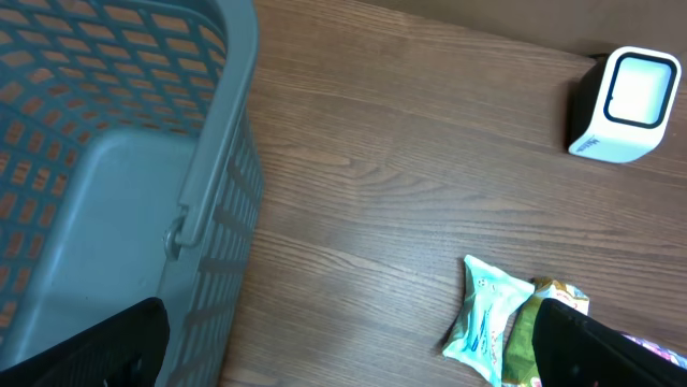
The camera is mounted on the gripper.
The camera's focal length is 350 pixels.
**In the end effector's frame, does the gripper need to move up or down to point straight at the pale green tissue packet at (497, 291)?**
down

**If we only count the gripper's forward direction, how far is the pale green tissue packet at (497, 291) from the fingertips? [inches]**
9.6

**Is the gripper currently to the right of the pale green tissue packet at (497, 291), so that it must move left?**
No.

